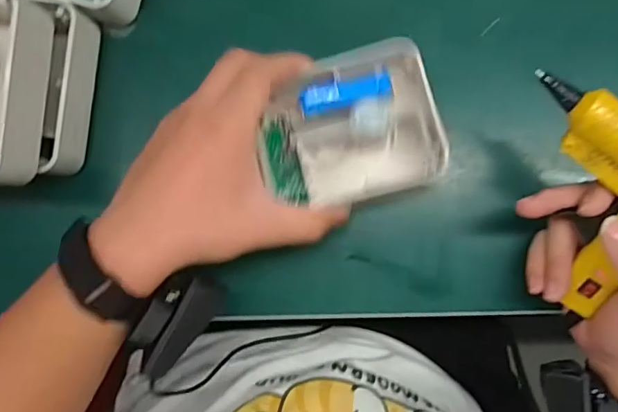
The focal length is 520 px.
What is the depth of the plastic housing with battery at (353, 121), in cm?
37.3
